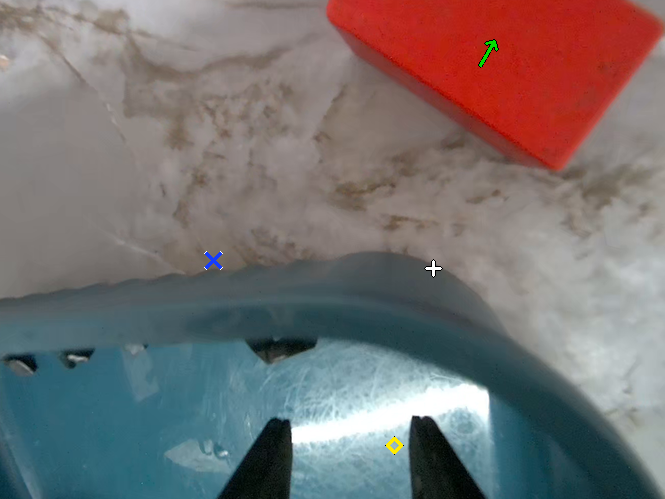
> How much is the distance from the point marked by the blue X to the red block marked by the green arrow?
104 millimeters
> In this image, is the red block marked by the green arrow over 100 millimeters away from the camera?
no
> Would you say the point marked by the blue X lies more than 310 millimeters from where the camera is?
no
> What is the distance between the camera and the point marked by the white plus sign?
103 millimeters
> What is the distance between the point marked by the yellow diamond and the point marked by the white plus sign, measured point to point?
62 millimeters
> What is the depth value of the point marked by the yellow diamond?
121 millimeters
